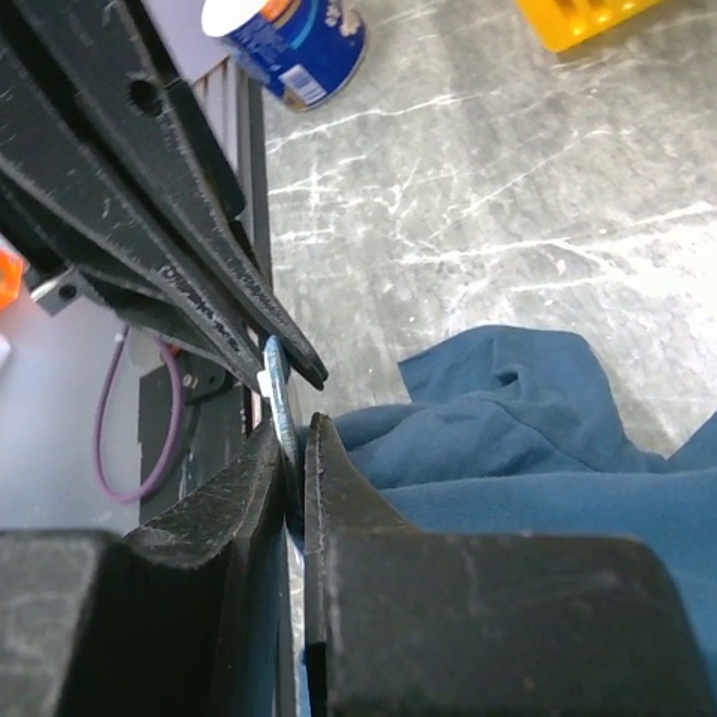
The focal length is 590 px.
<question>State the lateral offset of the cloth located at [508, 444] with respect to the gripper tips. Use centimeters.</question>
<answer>Right by 9.8 cm</answer>
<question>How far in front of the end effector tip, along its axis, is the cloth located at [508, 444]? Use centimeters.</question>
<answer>7.2 cm</answer>
